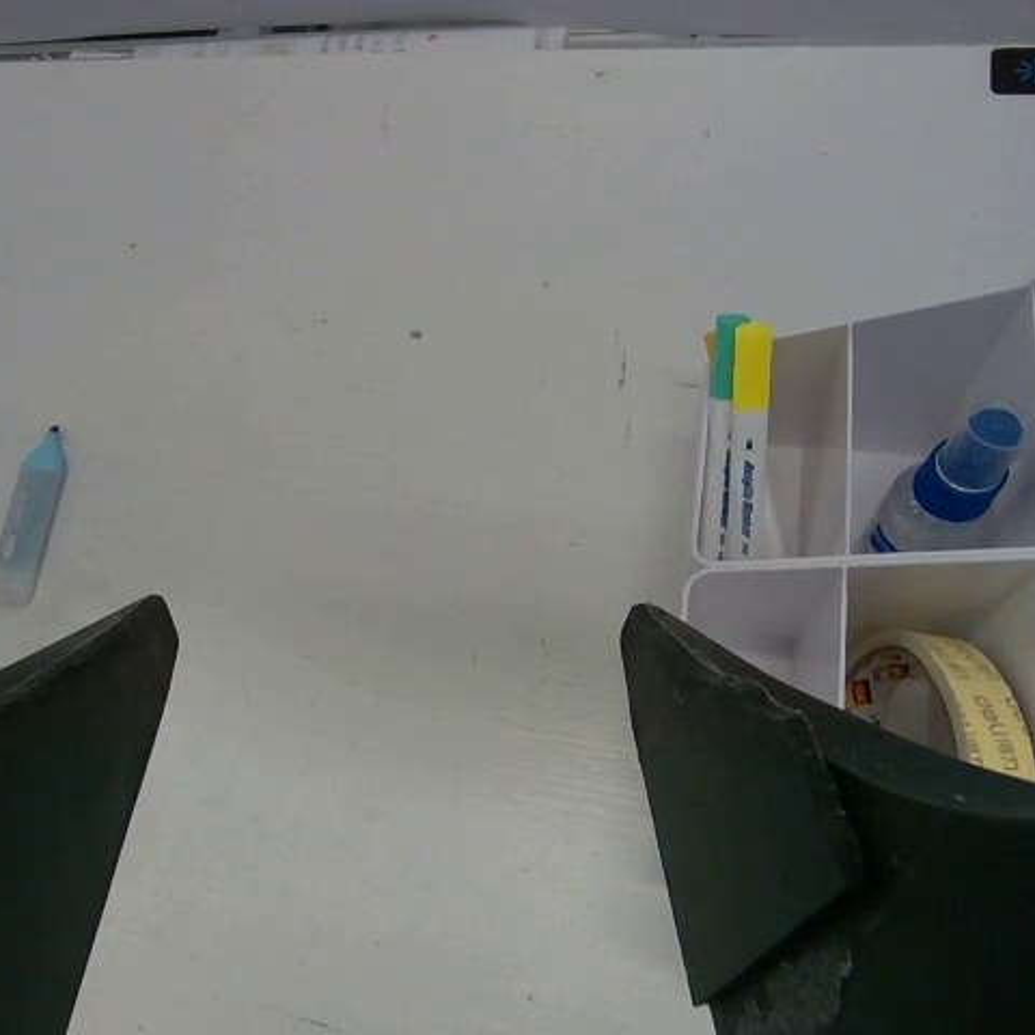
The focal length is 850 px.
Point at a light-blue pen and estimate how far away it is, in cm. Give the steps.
Position in the image: (35, 497)
Endpoints: (5, 605), (56, 426)
Size in pixels = √((56 − 5)² + (605 − 426)²) = 186 px
True size ≈ 10.3 cm
Depth = focal length × true size / size in pixels = 850 × 10.3 / 186 = 47.1 cm
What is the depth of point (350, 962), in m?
0.338
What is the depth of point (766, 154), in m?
0.454
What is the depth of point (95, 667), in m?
0.117
